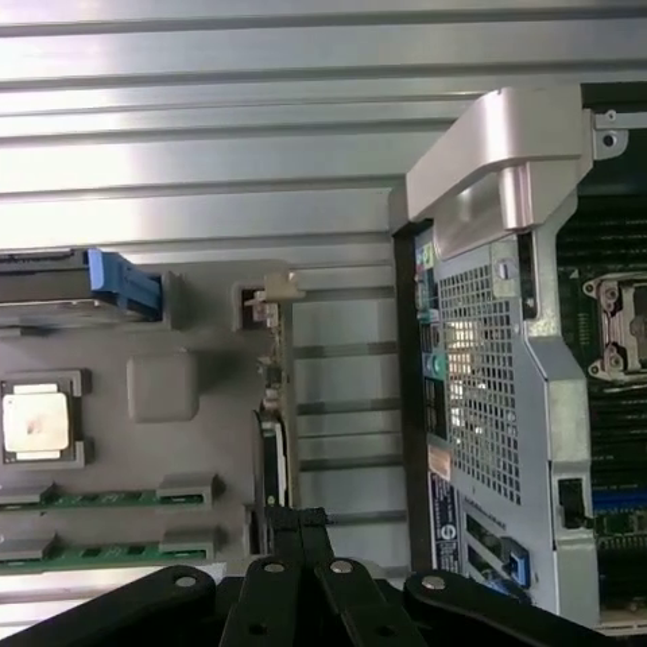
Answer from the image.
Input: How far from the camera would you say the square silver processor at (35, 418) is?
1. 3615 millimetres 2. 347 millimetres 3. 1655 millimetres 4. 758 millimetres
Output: 2
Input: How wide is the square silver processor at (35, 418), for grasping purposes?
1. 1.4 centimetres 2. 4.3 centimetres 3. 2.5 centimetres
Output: 2
